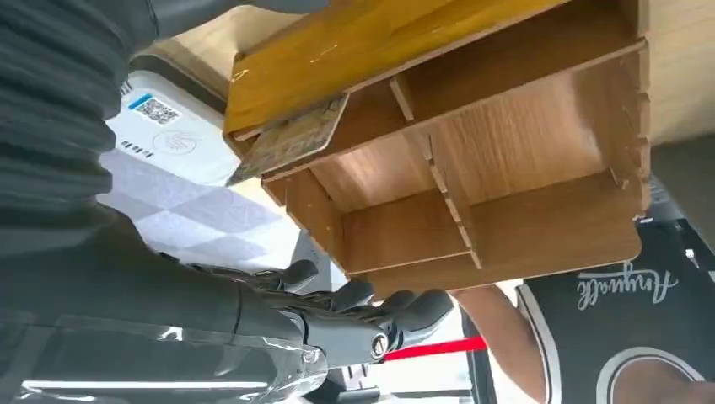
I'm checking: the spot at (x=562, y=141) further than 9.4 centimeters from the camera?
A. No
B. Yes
B. Yes
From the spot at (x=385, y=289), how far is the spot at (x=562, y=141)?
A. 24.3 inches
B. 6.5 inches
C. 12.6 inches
B. 6.5 inches
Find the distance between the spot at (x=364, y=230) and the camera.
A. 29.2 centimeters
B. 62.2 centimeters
A. 29.2 centimeters
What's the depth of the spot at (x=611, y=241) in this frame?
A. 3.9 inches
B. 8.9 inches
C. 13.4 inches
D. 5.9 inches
B. 8.9 inches
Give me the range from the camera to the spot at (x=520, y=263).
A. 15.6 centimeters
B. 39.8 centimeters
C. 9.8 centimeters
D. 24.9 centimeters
D. 24.9 centimeters
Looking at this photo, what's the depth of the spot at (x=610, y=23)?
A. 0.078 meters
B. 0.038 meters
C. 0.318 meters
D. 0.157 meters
D. 0.157 meters
